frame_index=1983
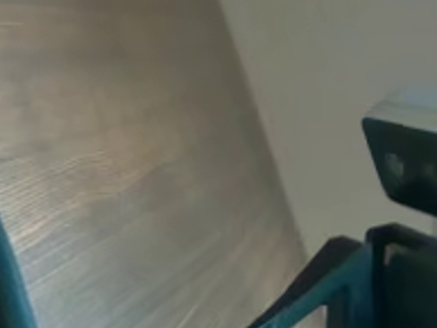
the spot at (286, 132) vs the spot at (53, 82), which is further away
spot at (286, 132)

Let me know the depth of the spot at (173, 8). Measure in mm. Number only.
797

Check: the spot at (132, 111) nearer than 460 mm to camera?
No

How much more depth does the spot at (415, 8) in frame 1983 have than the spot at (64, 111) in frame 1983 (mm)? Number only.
421

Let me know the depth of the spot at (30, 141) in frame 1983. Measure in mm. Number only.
451

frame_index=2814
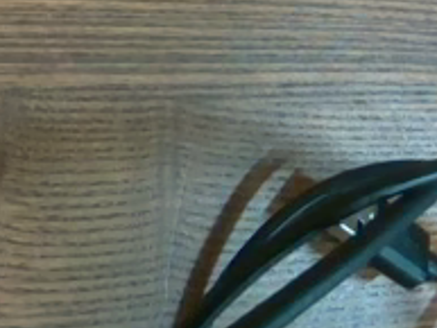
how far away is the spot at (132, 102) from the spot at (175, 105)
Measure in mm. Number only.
9

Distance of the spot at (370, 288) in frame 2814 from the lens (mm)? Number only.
175

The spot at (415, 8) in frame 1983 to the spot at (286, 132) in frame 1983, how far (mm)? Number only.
208

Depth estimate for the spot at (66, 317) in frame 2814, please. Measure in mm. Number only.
136

